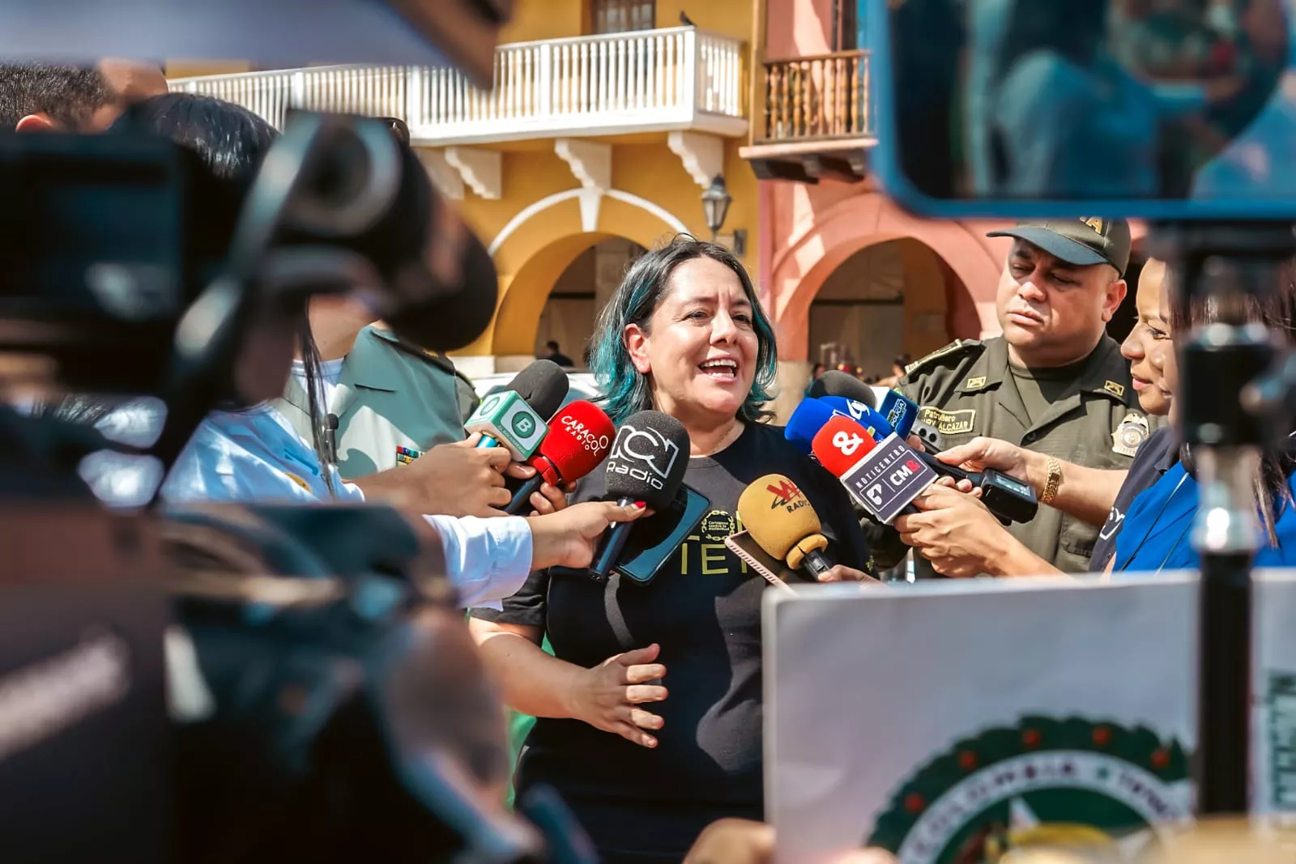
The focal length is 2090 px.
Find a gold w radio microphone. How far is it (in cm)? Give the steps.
Location: (784, 524)
Opposite edges: (752, 483), (823, 572)
Apparent size = sqrt((823 - 752)^2 + (572 - 483)^2) = 114 px
Real size: about 12.3 cm
Depth = focal length * real size / apparent size = 2090 * 12.3 / 114 = 225.5 cm
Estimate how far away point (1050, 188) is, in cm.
126.1
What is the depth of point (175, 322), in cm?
118.9
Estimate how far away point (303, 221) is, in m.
1.202
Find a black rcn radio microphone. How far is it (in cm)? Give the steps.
Location: (641, 474)
Opposite edges: (599, 580), (667, 414)
Apparent size = sqrt((667 - 599)^2 + (580 - 414)^2) = 179 px
Real size: about 19.3 cm
Depth = focal length * real size / apparent size = 2090 * 19.3 / 179 = 225.3 cm
